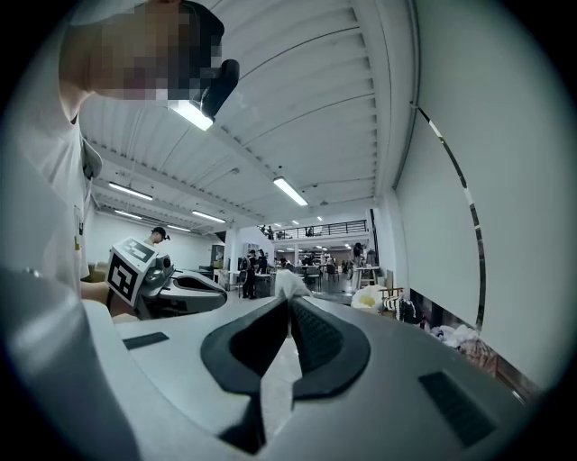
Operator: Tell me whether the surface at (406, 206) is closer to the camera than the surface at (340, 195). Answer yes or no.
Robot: Yes
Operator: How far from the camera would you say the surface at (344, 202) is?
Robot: Depth: 3.63 m.
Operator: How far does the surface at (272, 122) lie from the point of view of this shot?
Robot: Maybe 1.44 m.
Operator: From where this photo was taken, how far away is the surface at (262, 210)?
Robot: 4.20 m or so.
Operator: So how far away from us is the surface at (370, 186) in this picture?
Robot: Around 2.83 m.
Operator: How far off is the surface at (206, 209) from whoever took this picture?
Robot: Depth: 4.05 m.
